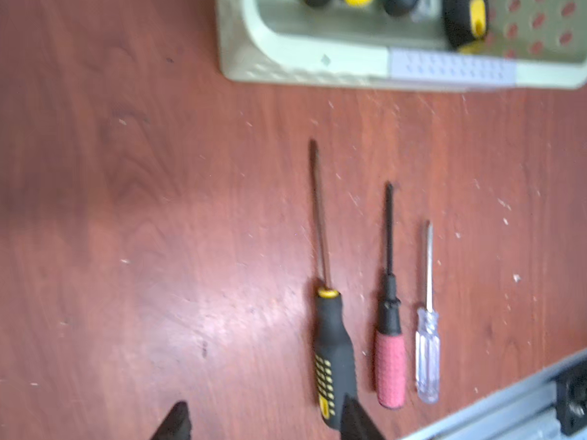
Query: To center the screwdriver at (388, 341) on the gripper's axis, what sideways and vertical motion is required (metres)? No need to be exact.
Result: right by 0.09 metres and down by 0.10 metres
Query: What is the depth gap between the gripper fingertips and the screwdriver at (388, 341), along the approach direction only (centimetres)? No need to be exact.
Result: about 13 centimetres
